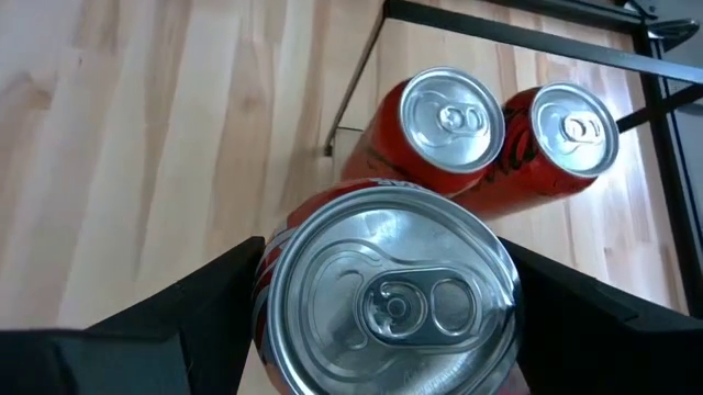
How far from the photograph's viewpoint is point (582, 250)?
14.33 inches

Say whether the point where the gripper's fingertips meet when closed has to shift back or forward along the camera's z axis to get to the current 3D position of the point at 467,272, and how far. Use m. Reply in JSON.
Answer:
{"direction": "back", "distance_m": 0.023}

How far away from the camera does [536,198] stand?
199mm

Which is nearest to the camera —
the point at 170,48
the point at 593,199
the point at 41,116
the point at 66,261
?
the point at 66,261

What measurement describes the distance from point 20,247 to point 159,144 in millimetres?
122

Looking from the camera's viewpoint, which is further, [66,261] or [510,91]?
[510,91]

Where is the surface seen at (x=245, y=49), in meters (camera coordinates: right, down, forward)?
(-0.098, -0.141, 0.342)

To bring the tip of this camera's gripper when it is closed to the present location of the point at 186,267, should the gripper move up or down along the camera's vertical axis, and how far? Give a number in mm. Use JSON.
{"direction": "down", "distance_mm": 37}

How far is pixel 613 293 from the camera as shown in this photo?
70mm

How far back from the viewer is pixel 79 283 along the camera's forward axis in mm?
262

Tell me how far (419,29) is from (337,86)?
123 mm

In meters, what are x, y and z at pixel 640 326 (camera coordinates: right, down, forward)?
(0.048, 0.021, 0.058)

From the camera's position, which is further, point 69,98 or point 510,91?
point 510,91

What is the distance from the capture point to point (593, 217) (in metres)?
0.378

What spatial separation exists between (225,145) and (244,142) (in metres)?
0.016

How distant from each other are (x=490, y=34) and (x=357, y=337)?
0.159 meters

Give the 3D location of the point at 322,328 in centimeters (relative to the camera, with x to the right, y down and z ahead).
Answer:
(-0.6, 3.1, 8.3)

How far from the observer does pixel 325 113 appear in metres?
0.343

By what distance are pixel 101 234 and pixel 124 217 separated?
2.0 centimetres

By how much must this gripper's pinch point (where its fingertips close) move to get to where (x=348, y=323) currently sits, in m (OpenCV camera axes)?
(-0.010, 0.011, -0.025)

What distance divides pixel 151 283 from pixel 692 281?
0.530 m

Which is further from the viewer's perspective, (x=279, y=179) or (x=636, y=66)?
(x=279, y=179)

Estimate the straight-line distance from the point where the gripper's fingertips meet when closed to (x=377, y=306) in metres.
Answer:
0.026

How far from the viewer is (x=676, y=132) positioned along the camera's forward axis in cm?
41.5

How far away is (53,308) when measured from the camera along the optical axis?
0.254 meters

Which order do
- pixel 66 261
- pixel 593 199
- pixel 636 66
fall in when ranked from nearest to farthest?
pixel 636 66, pixel 66 261, pixel 593 199

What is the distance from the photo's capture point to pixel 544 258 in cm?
8.9
